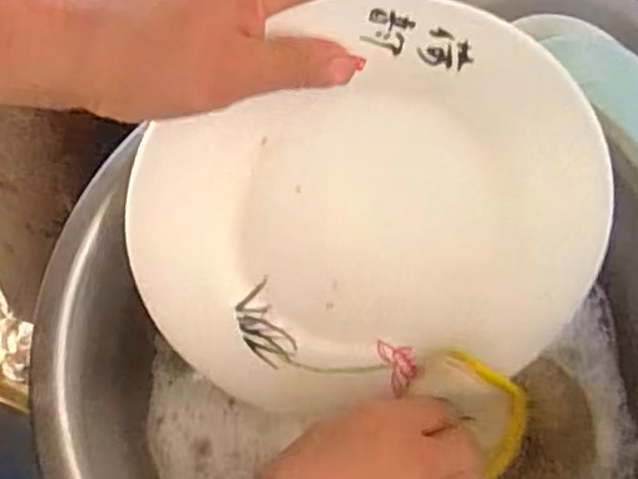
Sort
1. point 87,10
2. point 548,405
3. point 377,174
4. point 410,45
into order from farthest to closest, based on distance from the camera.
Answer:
1. point 548,405
2. point 377,174
3. point 410,45
4. point 87,10

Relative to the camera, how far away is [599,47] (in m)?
0.70

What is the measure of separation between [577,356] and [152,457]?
0.26 metres

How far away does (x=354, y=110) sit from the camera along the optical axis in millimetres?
360

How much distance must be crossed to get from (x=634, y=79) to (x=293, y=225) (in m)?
0.46

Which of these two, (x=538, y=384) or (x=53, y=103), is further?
(x=538, y=384)

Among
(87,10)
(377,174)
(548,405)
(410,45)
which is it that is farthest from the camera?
(548,405)

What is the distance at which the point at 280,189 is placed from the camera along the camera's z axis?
38.3 centimetres

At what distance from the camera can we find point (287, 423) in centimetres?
42.9

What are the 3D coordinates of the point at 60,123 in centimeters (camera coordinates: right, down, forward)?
(-35.5, -16.0, 100.2)

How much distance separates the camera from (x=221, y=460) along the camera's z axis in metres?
0.42

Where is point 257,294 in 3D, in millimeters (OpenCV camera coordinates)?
(-34, 31, 411)

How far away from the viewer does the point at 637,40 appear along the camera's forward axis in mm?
718

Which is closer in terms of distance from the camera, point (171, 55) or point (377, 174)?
point (171, 55)

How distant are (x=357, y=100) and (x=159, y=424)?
0.719 feet

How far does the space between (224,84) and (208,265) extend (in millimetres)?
122

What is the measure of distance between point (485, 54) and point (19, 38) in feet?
0.67

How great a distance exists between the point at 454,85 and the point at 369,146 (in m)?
0.05

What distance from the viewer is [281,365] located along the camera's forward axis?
1.397 ft

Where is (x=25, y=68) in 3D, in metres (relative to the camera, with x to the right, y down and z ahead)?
(-0.121, -0.071, 0.300)

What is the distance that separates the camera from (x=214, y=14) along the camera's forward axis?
0.31 metres

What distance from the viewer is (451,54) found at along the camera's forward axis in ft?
1.12

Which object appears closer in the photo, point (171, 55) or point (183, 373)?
point (171, 55)
